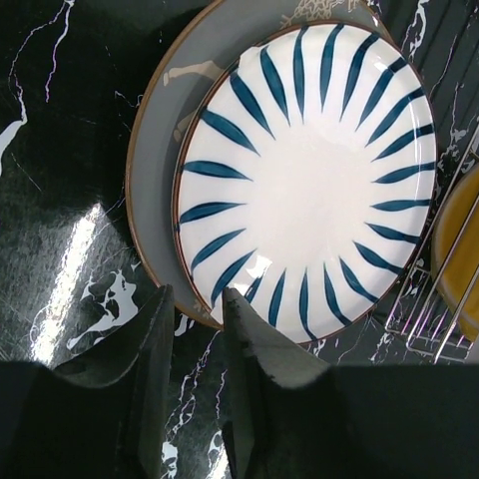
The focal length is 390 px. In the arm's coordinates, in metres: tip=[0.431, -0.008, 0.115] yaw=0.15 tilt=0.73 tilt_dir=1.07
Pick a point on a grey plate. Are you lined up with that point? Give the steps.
Grey plate: at (230, 25)
Where the gripper would land if it went straight down: (144, 246)
Offset right in the picture ≈ 0.042 m
Offset up in the picture ≈ 0.107 m
Picture right, in the arm's axes = (cos(yaw), sin(yaw)) = (cos(0.15), sin(0.15)) = (0.989, 0.149)
Picture up, in the arm's axes = (-sin(yaw), cos(yaw)) = (-0.149, 0.989)
Move = offset right × picture right + offset up × picture up = 0.042 × (0.989, 0.149) + 0.107 × (-0.149, 0.989) = (0.026, 0.112) m
New position = tip + move = (0.431, -0.008) + (0.026, 0.112) = (0.457, 0.104) m
Length of the move = √(0.026² + 0.112²) = 0.115 m
Lined up (within 0.02 m)? 0.115 ≥ 0.02, so no
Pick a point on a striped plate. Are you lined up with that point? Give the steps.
Striped plate: at (305, 179)
Where the gripper would land if it went straight down: (144, 246)
Offset right in the picture ≈ 0.107 m
Offset up in the picture ≈ 0.029 m
Picture right, in the arm's axes = (cos(yaw), sin(yaw)) = (cos(0.15), sin(0.15)) = (0.989, 0.149)
Picture up, in the arm's axes = (-sin(yaw), cos(yaw)) = (-0.149, 0.989)
Move = offset right × picture right + offset up × picture up = 0.107 × (0.989, 0.149) + 0.029 × (-0.149, 0.989) = (0.102, 0.045) m
New position = tip + move = (0.431, -0.008) + (0.102, 0.045) = (0.533, 0.037) m
Length of the move = √(0.102² + 0.045²) = 0.111 m
Lined up (within 0.02 m)? 0.111 ≥ 0.02, so no
